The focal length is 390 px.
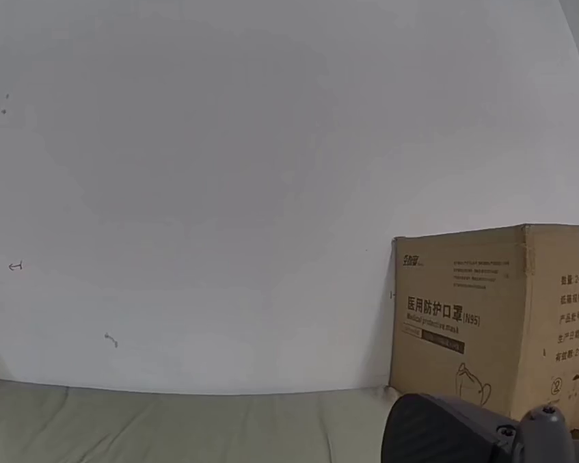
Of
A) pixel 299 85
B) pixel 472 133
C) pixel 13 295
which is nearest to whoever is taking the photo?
pixel 13 295

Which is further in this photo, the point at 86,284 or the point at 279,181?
the point at 279,181

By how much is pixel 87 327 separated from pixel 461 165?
1459 millimetres

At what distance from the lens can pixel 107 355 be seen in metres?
1.09

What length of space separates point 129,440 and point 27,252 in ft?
2.31

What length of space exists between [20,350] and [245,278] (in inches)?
30.80

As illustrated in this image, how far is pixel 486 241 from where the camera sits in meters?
0.88

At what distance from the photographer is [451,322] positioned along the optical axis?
3.280 ft

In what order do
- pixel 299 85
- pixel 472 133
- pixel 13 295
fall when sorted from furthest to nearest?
pixel 472 133
pixel 299 85
pixel 13 295

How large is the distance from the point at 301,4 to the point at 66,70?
0.91 m

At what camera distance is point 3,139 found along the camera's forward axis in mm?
1032

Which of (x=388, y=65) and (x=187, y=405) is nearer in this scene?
(x=187, y=405)

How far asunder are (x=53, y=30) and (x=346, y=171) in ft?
3.84

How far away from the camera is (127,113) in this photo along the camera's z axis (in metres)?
1.15

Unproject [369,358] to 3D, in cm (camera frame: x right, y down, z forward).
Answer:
(29.1, 42.5, 130.5)

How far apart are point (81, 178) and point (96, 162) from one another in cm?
7.0

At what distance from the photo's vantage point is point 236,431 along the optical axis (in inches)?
34.95

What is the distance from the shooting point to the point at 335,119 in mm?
1327

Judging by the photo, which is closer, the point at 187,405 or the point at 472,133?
the point at 187,405

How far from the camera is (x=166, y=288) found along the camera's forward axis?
1.15m

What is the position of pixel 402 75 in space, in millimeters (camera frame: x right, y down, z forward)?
(462, -576, 1412)

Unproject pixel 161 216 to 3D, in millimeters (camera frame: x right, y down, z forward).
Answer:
(-394, -46, 1160)

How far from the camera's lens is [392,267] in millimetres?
1343
